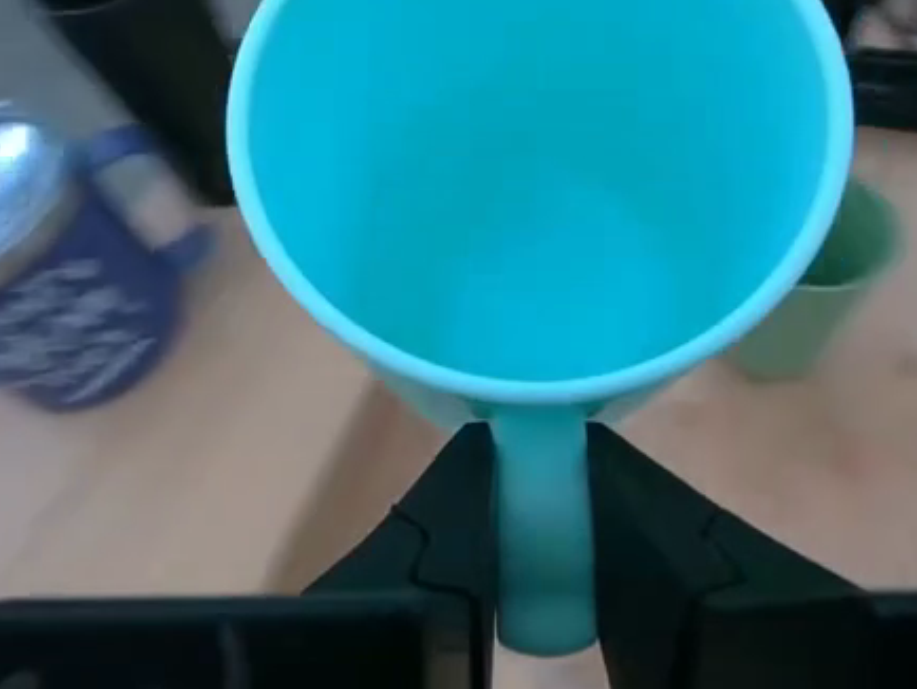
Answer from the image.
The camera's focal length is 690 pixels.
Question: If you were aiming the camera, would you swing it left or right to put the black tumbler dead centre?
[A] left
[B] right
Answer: A

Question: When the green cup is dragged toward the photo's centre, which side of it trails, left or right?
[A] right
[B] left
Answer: A

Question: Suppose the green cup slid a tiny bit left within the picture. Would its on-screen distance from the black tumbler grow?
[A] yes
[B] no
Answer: B

